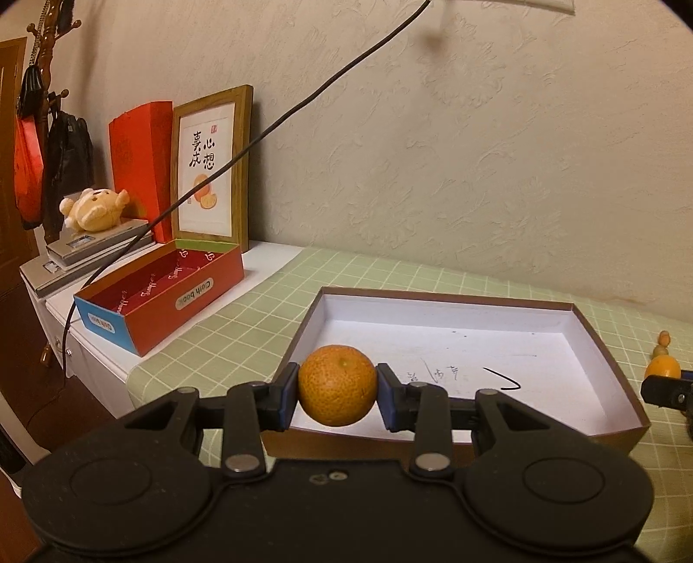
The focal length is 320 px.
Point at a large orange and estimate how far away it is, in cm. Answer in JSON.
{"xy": [338, 382], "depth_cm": 12.7}
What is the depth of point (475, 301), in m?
0.360
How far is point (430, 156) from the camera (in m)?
0.482
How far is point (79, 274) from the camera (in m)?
0.544
